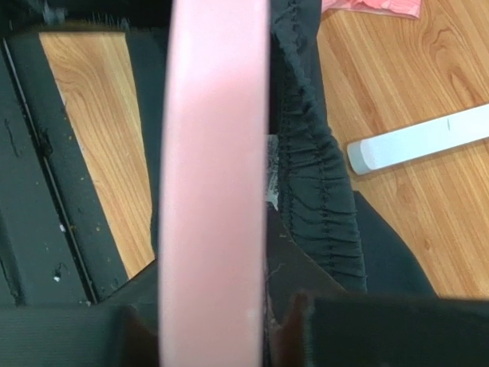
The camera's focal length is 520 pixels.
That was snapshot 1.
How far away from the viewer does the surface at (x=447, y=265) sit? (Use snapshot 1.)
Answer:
0.476 meters
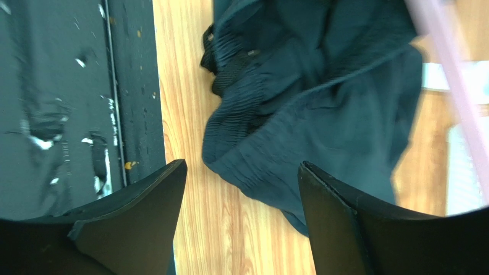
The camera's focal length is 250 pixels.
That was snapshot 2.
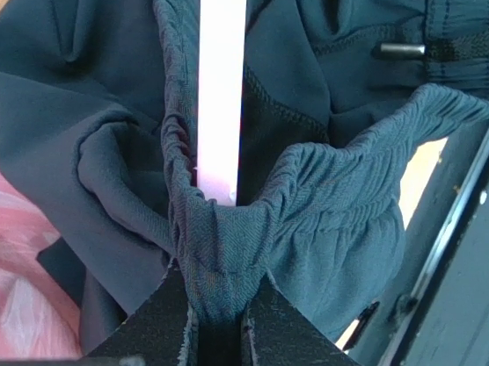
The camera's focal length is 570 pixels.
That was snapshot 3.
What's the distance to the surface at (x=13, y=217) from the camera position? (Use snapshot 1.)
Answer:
0.464 meters
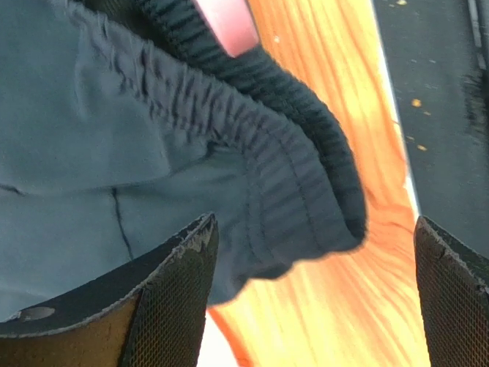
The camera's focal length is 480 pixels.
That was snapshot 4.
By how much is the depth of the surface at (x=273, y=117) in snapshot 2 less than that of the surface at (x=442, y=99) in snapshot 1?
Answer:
0.304 meters
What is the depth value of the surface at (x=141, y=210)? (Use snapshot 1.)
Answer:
0.472 meters
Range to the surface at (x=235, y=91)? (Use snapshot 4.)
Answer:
0.141 meters
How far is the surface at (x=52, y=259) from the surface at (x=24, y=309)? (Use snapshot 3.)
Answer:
0.030 meters
